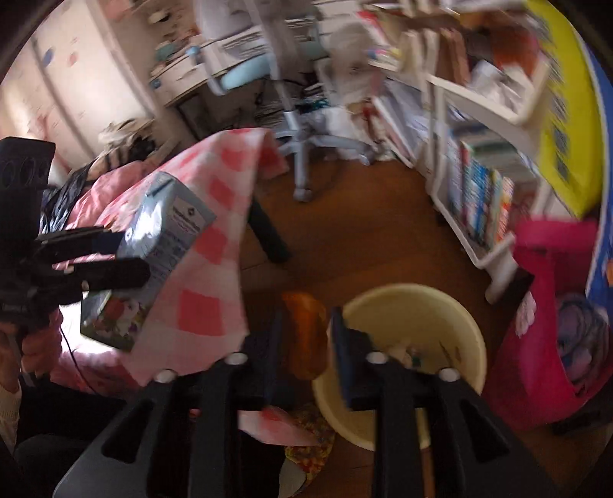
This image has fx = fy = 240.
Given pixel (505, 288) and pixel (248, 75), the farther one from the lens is pixel (248, 75).
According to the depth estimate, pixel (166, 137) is 99.3cm from the camera.
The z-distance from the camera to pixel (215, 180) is 35.3cm.
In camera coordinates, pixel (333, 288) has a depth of 62.0cm.
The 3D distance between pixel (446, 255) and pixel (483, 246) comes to 11.5cm.
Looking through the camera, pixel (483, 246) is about 46.0cm away.
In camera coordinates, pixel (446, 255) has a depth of 55.6cm.
